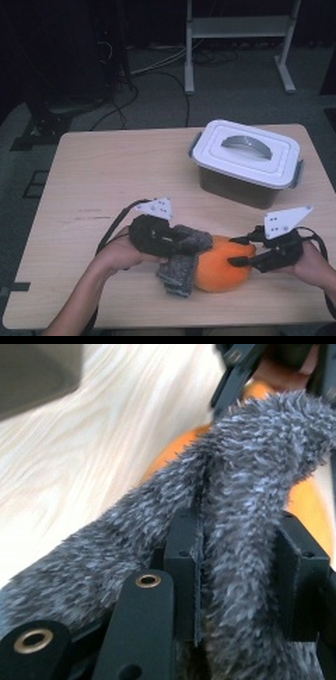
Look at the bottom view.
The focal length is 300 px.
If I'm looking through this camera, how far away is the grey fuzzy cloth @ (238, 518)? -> Maybe 9.0 centimeters.
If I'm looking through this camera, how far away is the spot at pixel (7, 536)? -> Maybe 20.8 centimeters.
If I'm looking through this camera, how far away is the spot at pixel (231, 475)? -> Maybe 9.7 centimeters.
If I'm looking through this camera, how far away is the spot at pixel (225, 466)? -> Maybe 10.0 centimeters.
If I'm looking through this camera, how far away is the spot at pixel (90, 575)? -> Maybe 9.9 centimeters.
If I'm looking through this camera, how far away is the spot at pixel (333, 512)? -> Maybe 26.9 centimeters.
